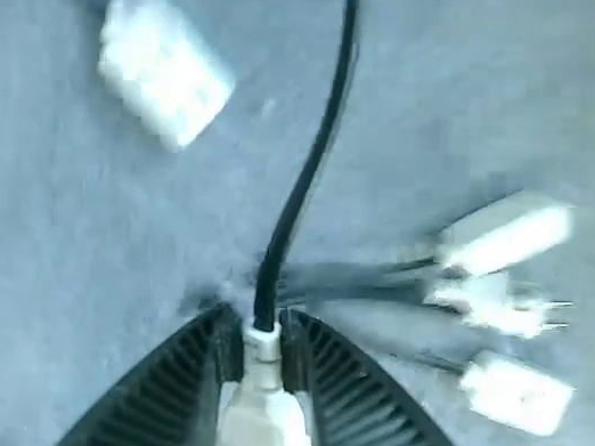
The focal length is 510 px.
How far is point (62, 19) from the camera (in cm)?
21.3
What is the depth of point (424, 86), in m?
0.242
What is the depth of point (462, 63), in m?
0.242
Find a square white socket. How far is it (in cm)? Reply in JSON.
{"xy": [515, 390], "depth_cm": 26.6}
